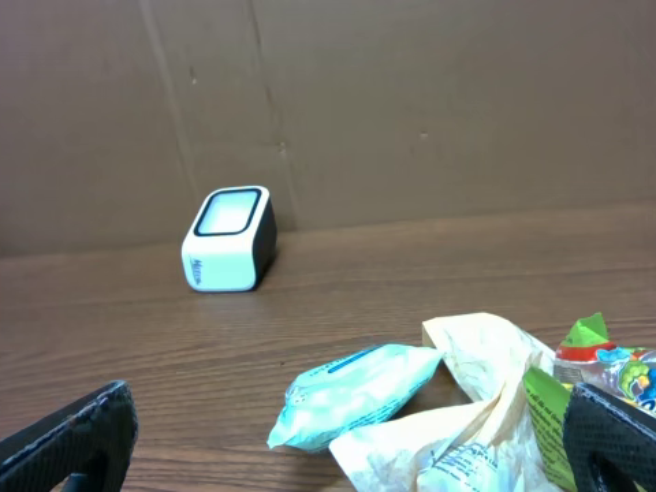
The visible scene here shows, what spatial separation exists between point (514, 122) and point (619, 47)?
13.8cm

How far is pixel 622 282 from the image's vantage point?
16.37 inches

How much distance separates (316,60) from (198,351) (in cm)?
37.7

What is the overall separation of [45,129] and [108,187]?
0.118 metres

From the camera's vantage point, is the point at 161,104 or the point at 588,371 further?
the point at 161,104

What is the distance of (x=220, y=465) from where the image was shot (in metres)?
0.310

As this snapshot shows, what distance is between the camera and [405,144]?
587mm

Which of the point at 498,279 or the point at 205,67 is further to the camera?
the point at 205,67

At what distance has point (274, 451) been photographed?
312mm

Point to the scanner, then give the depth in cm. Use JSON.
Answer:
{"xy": [228, 239], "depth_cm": 51.0}

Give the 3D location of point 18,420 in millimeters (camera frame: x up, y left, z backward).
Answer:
(-149, 264, -388)

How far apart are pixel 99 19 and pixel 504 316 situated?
612mm

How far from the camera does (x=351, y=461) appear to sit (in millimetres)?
240

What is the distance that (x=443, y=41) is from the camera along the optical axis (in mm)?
526

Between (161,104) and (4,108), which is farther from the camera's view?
(4,108)

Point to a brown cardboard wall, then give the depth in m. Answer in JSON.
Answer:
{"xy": [462, 111], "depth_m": 0.557}

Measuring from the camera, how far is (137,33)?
1.914 feet

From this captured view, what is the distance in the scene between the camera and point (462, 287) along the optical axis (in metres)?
0.456

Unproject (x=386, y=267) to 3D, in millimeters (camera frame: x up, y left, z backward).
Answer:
(-25, -69, -521)
